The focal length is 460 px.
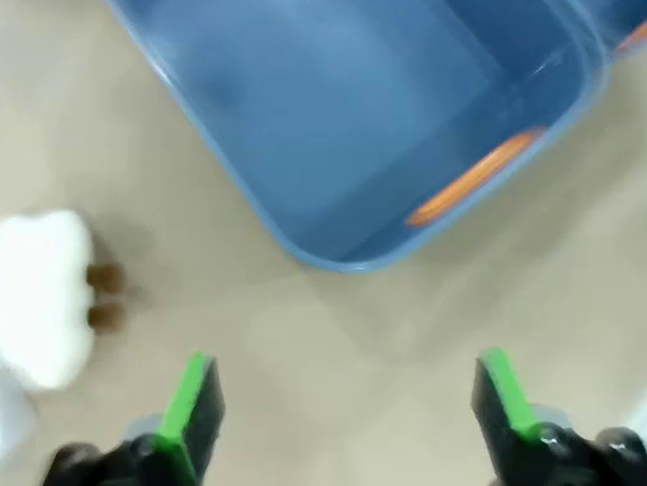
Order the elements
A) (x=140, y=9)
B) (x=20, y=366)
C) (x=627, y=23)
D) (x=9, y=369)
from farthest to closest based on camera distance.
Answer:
(x=627, y=23) → (x=140, y=9) → (x=9, y=369) → (x=20, y=366)

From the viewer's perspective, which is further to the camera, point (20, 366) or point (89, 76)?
point (89, 76)

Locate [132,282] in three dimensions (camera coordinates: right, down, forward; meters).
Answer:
(-0.117, 0.024, 0.264)

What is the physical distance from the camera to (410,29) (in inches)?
11.57

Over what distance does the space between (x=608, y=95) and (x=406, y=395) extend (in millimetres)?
289

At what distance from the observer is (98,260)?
263mm

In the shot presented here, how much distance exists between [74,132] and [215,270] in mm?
135

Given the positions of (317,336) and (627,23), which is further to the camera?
(627,23)

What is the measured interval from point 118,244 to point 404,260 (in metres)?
0.18

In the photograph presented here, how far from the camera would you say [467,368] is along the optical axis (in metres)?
0.28

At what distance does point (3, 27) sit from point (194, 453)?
35.5cm

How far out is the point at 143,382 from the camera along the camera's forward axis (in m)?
0.26

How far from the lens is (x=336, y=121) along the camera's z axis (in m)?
0.28

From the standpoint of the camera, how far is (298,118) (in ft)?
0.92

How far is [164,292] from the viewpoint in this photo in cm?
26.6

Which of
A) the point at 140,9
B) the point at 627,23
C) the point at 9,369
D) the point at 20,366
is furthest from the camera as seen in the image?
the point at 627,23

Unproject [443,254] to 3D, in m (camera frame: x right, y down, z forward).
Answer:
(0.077, 0.007, 0.290)

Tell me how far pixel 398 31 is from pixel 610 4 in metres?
0.22

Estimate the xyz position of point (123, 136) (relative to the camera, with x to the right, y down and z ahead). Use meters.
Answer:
(-0.129, -0.069, 0.273)

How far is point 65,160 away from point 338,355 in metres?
0.22

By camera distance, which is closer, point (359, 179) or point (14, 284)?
point (14, 284)

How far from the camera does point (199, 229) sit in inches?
10.75

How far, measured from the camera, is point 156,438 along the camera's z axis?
0.09m
